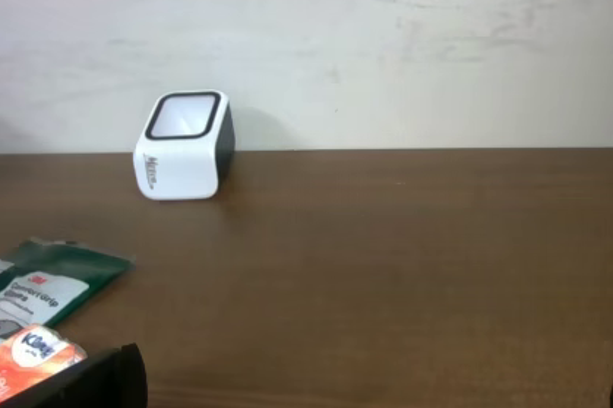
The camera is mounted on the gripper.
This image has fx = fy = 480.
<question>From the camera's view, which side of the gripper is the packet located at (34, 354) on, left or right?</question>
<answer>left</answer>
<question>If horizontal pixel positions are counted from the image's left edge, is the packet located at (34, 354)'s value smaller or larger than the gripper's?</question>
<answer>smaller</answer>
